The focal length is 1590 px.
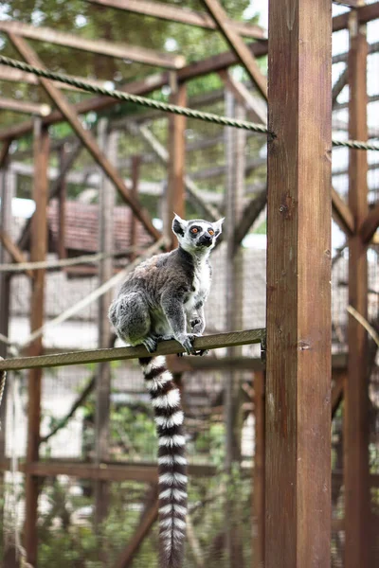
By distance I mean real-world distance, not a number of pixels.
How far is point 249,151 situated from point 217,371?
1885 mm

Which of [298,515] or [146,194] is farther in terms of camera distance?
[146,194]

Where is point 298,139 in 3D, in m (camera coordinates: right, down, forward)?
(0.32, -0.42, 4.67)

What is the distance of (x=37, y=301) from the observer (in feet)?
46.8

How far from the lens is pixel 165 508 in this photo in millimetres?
5517

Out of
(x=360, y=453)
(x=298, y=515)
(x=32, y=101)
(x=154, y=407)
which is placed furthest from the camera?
(x=32, y=101)

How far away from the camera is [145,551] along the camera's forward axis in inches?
504

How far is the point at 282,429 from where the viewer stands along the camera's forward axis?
14.9ft

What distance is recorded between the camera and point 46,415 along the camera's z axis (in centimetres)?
1627

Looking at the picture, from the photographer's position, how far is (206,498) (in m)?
13.9

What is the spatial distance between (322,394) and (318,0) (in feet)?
3.99

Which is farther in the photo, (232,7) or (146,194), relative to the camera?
(146,194)

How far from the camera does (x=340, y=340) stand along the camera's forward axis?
42.6 feet

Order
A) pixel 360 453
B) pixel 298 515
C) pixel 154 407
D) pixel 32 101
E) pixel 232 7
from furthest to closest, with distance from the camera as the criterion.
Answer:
1. pixel 32 101
2. pixel 232 7
3. pixel 360 453
4. pixel 154 407
5. pixel 298 515

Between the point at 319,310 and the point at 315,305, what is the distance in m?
0.03

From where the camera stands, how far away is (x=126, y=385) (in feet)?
48.7

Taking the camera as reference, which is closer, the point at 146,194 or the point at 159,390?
the point at 159,390

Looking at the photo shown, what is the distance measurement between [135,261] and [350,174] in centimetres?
299

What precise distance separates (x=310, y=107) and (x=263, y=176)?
8853 mm

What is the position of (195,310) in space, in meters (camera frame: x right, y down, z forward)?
(0.03, 0.11, 6.98)

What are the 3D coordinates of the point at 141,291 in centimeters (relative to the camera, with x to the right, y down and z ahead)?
(-21, 3, 707)

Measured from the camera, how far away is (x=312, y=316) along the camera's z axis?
15.1 feet

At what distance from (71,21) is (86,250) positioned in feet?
12.2
